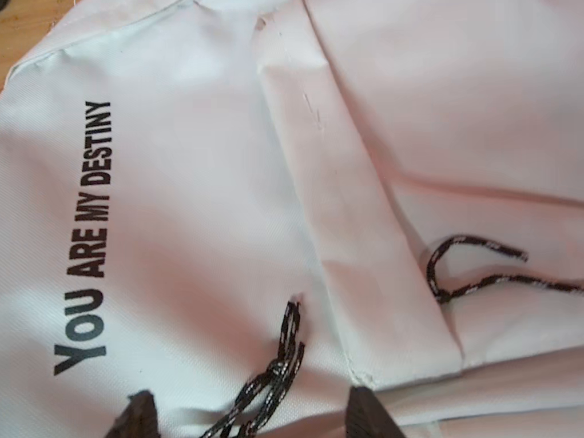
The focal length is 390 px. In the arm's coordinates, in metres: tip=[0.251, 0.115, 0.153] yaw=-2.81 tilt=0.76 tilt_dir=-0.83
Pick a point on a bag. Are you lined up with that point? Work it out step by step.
Bag: pixel (412, 55)
Spot straight below the gripper: (320, 342)
Error right in the picture ≈ 0.053 m
Error up in the picture ≈ 0.134 m
Picture right, in the arm's axes = (cos(yaw), sin(yaw)) = (cos(-2.81), sin(-2.81)) = (-0.946, -0.326)
Picture up, in the arm's axes = (-sin(yaw), cos(yaw)) = (0.326, -0.946)
Move = error right * picture right + error up * picture up = 0.053 * (-0.946, -0.326) + 0.134 * (0.326, -0.946) = (-0.006, -0.144) m
Target = tip + move = (0.251, 0.115) + (-0.006, -0.144) = (0.245, -0.029) m
Length of the move = sqrt((-0.006)^2 + (-0.144)^2) = 0.144 m
Lined up (within 0.02 m)? 0.144 >= 0.02, so no
